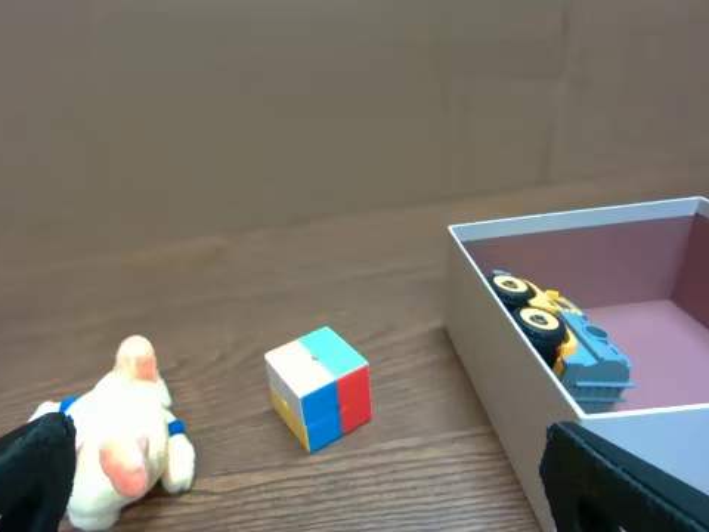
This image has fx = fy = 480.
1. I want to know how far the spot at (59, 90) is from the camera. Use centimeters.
48.3 cm.
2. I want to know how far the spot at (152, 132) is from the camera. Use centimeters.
52.3 cm.
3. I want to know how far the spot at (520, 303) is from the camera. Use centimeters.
31.9 cm.
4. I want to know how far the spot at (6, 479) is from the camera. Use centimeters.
6.9 cm.
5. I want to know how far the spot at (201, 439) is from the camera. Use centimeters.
30.9 cm.
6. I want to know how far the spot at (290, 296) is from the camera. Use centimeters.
45.6 cm.
